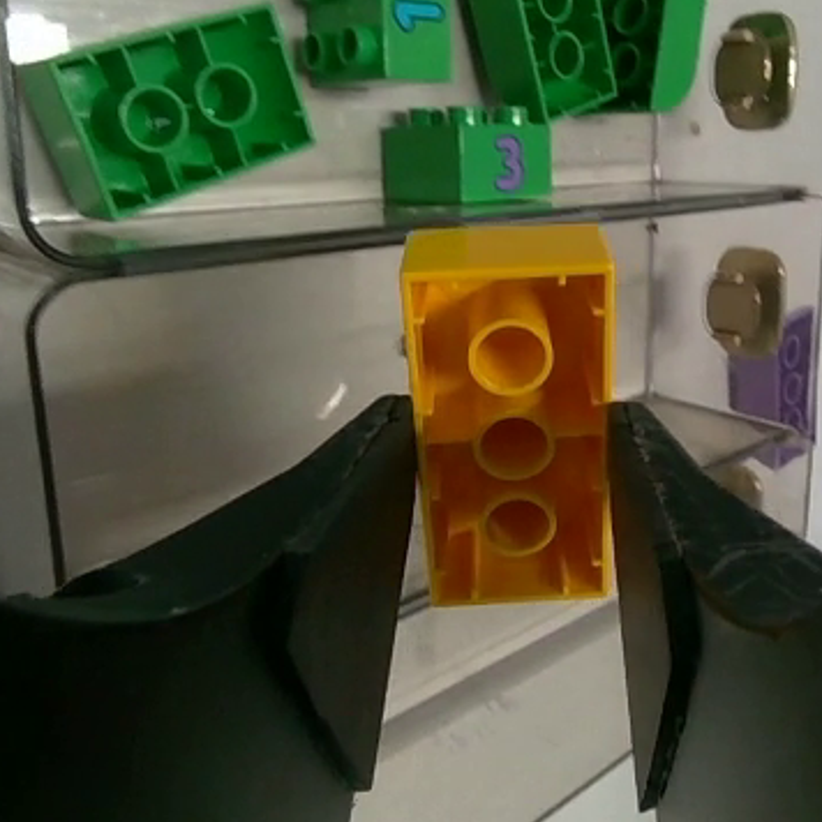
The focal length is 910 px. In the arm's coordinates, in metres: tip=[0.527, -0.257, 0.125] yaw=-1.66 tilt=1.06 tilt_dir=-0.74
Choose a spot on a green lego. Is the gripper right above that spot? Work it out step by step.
Green lego: pixel (153, 114)
Where the gripper would land: (511, 420)
Error right in the picture ~ -0.022 m
Error up in the picture ~ 0.053 m
Picture right, in the arm's axes = (cos(yaw), sin(yaw)) = (cos(-1.66), sin(-1.66)) = (-0.089, -0.996)
Picture up, in the arm's axes = (-sin(yaw), cos(yaw)) = (0.996, -0.089)
Move = error right * picture right + error up * picture up = -0.022 * (-0.089, -0.996) + 0.053 * (0.996, -0.089) = (0.055, 0.017) m
New position = tip + move = (0.527, -0.257) + (0.055, 0.017) = (0.582, -0.240) m
Length of the move = sqrt(0.055**2 + 0.017**2) = 0.058 m
Lined up (within 0.02 m)? 0.058 >= 0.02, so no
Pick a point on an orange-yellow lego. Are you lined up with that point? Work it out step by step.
Orange-yellow lego: pixel (506, 308)
Where the gripper would land: (511, 420)
Error right in the picture ~ -0.011 m
Error up in the picture ~ 0.020 m
Picture right, in the arm's axes = (cos(yaw), sin(yaw)) = (cos(-1.66), sin(-1.66)) = (-0.089, -0.996)
Picture up, in the arm's axes = (-sin(yaw), cos(yaw)) = (0.996, -0.089)
Move = error right * picture right + error up * picture up = -0.011 * (-0.089, -0.996) + 0.020 * (0.996, -0.089) = (0.021, 0.009) m
New position = tip + move = (0.527, -0.257) + (0.021, 0.009) = (0.548, -0.248) m
Length of the move = sqrt(0.021**2 + 0.009**2) = 0.023 m
Lined up (within 0.02 m)? 0.023 >= 0.02, so no
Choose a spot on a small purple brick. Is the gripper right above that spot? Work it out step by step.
Small purple brick: pixel (770, 384)
Where the gripper would land: (511, 420)
Error right in the picture ~ 0.167 m
Error up in the picture ~ -0.024 m, after correcting for the viewing angle (in raw pixels, the point is above the landing spot)
Picture right, in the arm's axes = (cos(yaw), sin(yaw)) = (cos(-1.66), sin(-1.66)) = (-0.089, -0.996)
Picture up, in the arm's axes = (-sin(yaw), cos(yaw)) = (0.996, -0.089)
Move = error right * picture right + error up * picture up = 0.167 * (-0.089, -0.996) + (-0.024) * (0.996, -0.089) = (-0.039, -0.164) m
New position = tip + move = (0.527, -0.257) + (-0.039, -0.164) = (0.488, -0.421) m
Length of the move = sqrt((-0.039)**2 + (-0.164)**2) = 0.169 m
Lined up (within 0.02 m)? 0.169 >= 0.02, so no
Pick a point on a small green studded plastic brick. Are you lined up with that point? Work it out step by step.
Small green studded plastic brick: pixel (465, 153)
Where the gripper would land: (511, 420)
Error right in the picture ~ 0.048 m, after correcting for the viewing angle (in raw pixels, the point is left of the landing spot)
Error up in the picture ~ 0.047 m
Picture right, in the arm's axes = (cos(yaw), sin(yaw)) = (cos(-1.66), sin(-1.66)) = (-0.089, -0.996)
Picture up, in the arm's axes = (-sin(yaw), cos(yaw)) = (0.996, -0.089)
Move = error right * picture right + error up * picture up = 0.048 * (-0.089, -0.996) + 0.047 * (0.996, -0.089) = (0.043, -0.052) m
New position = tip + move = (0.527, -0.257) + (0.043, -0.052) = (0.570, -0.309) m
Length of the move = sqrt(0.043**2 + (-0.052)**2) = 0.067 m
Lined up (within 0.02 m)? 0.067 >= 0.02, so no
